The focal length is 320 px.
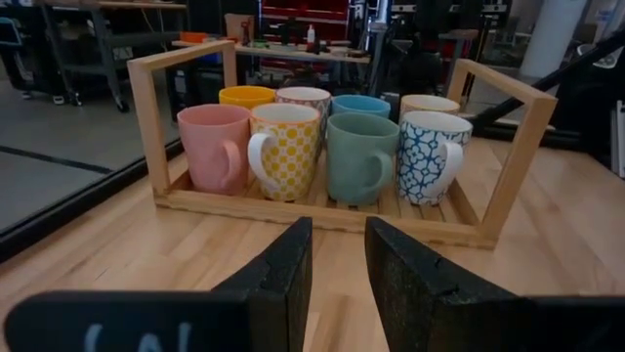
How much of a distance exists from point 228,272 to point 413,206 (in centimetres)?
24.8

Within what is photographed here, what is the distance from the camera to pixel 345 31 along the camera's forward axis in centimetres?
361.0

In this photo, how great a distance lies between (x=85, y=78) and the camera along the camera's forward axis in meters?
3.61

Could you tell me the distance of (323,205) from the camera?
15.73 inches

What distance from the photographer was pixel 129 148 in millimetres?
2661

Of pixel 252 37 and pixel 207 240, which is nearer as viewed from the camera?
pixel 207 240

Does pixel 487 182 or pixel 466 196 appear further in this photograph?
pixel 487 182

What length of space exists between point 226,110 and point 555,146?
667 mm

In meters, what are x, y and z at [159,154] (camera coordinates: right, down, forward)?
(-0.174, -0.029, 0.353)

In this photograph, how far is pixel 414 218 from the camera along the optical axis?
393 millimetres

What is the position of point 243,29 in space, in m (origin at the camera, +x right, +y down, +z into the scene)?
(-0.731, -1.539, 3.237)

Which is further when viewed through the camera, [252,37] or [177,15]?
[177,15]

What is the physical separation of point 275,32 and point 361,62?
3.866 feet

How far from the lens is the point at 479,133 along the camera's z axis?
27.03 inches

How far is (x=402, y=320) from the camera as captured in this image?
7.4cm

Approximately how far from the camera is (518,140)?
11.24 inches

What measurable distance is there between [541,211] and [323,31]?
3663 millimetres

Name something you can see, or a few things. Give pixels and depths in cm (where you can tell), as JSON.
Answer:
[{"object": "green mug", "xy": [360, 157], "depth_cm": 35.5}, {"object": "yellow-patterned white mug", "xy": [285, 147], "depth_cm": 35.8}, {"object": "orange mug", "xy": [246, 97]}, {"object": "blue-patterned white mug", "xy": [429, 157], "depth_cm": 37.4}, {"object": "pink mug", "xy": [210, 147], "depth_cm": 35.8}, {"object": "blue mug", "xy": [360, 102], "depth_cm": 49.9}]
